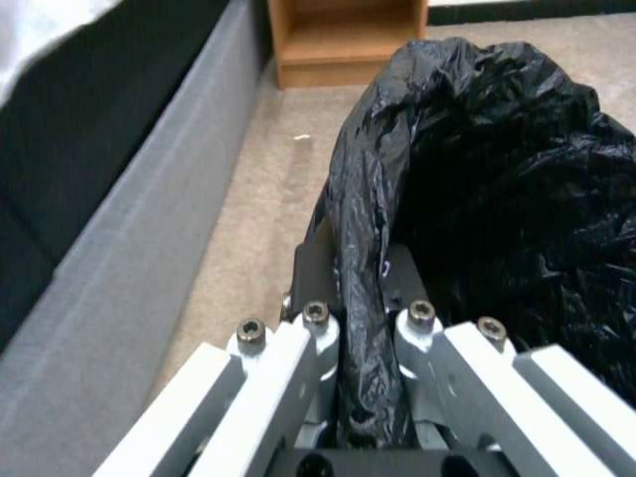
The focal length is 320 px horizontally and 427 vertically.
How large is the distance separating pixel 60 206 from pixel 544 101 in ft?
1.452

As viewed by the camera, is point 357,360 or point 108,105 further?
point 108,105

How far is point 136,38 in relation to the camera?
18.47 inches

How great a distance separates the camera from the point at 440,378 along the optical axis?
0.085 meters

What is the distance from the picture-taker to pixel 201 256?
0.594 meters

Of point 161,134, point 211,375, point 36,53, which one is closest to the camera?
point 211,375

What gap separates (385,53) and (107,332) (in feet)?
2.597

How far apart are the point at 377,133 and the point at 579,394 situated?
8.5 cm

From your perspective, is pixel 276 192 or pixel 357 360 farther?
pixel 276 192

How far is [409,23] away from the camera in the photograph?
952mm

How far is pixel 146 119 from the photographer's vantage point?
49.6 cm

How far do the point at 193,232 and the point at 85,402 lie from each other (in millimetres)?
256

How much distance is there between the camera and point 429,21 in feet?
3.588

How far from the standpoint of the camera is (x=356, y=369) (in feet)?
0.296

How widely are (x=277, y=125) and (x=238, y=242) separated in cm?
31.6

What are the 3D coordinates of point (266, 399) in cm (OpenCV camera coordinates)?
(-1.1, 2.6, 7.0)

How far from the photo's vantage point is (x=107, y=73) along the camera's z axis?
415 mm

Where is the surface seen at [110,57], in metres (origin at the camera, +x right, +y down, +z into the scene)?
(-0.274, -0.176, 0.419)

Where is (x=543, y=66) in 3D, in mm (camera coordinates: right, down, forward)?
(108, -61, 154)

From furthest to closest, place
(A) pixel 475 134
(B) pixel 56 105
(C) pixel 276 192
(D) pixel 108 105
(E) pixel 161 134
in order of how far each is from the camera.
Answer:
1. (C) pixel 276 192
2. (E) pixel 161 134
3. (D) pixel 108 105
4. (B) pixel 56 105
5. (A) pixel 475 134

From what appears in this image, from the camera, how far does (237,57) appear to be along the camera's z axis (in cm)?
76.1

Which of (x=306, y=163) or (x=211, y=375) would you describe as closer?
(x=211, y=375)
